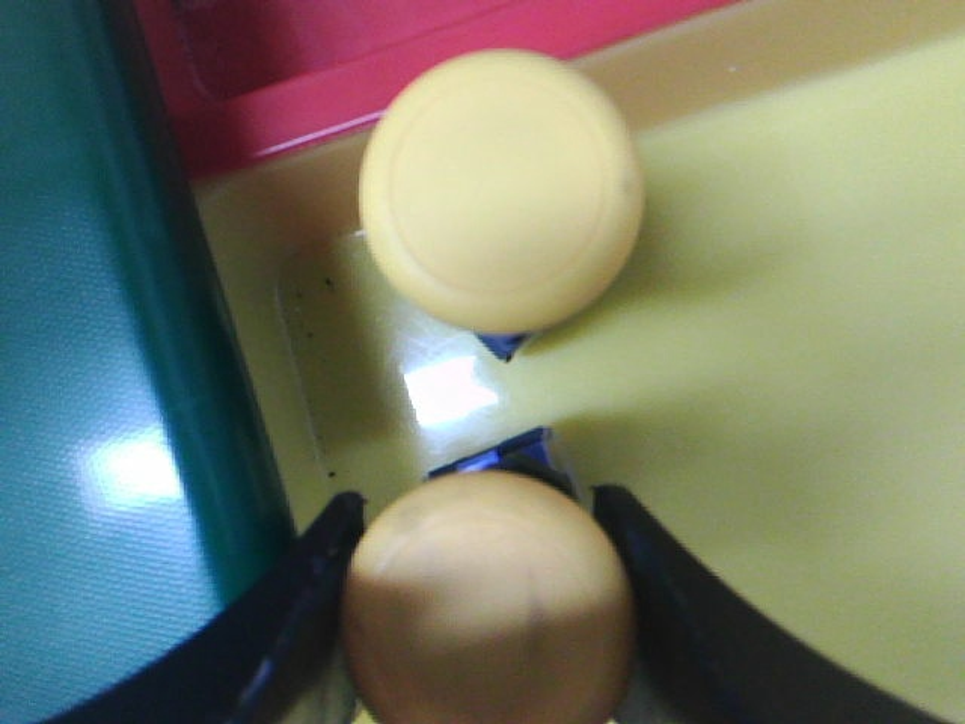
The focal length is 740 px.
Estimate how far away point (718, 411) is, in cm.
17.1
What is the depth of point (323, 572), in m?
0.088
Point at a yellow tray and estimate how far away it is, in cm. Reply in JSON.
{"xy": [765, 377], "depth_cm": 17.0}
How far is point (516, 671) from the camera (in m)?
0.091
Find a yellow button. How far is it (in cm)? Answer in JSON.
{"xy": [501, 189], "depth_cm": 9.9}
